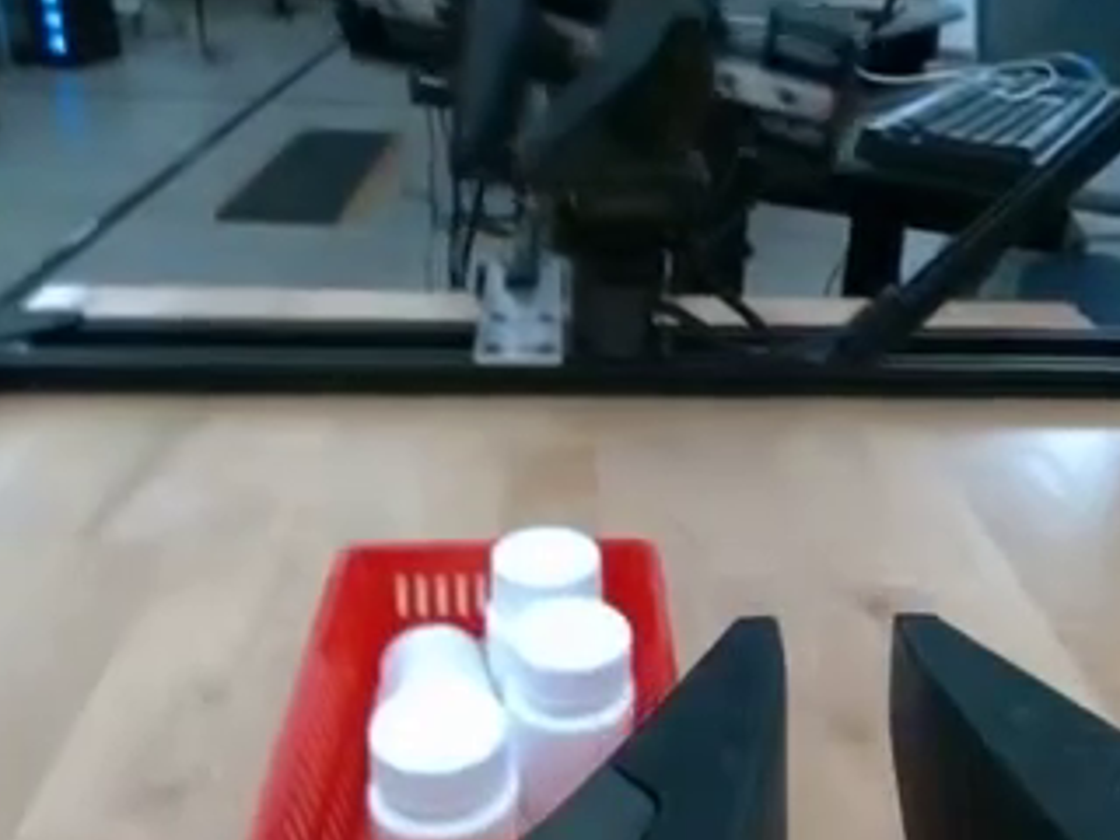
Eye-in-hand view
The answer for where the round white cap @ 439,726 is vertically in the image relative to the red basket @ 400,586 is down.
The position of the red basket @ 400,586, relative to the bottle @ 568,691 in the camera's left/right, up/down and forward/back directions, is 0.071 metres to the left, 0.020 metres up and 0.081 metres forward.
